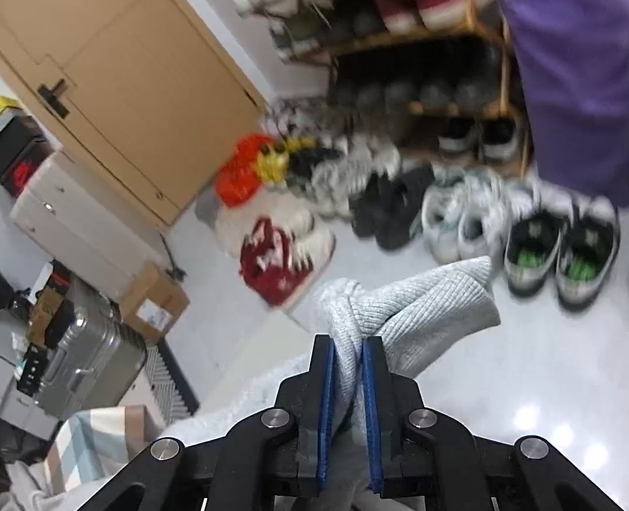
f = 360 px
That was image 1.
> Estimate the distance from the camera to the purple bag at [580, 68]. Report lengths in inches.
Close to 15.6 in.
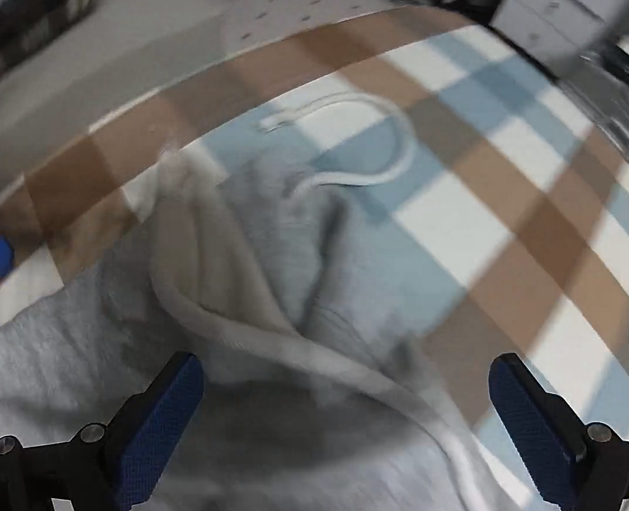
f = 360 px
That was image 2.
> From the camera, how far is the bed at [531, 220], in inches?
The camera is 8.6 in from the bed at [531, 220].
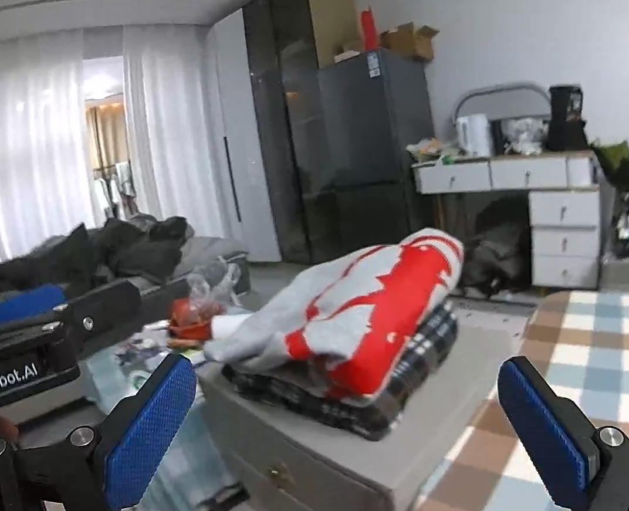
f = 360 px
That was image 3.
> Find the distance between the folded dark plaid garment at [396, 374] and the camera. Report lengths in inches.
Roughly 13.1 in from the viewpoint.
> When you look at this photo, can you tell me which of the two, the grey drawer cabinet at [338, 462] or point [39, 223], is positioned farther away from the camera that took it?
Point [39, 223] is the more distant one.
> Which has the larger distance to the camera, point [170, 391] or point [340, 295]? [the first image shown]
Point [170, 391], it's more distant.
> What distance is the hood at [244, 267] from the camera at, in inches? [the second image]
Estimated at 6.8 in.
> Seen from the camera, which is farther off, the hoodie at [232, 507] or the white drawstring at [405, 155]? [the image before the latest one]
Probably the white drawstring.
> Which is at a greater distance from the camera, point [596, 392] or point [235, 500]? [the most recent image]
Point [235, 500] is farther.
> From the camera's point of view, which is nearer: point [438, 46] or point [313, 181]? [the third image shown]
Looks like point [438, 46].
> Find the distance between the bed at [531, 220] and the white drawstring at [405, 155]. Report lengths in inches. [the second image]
About 4.0 in.
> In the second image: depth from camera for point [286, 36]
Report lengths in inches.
10.4 in.
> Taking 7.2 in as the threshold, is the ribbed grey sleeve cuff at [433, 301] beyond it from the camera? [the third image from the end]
no
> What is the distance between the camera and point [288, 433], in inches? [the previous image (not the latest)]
Roughly 5.8 in.
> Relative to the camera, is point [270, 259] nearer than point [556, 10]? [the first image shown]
no
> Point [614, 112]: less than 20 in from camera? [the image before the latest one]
no
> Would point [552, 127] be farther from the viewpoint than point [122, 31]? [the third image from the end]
no
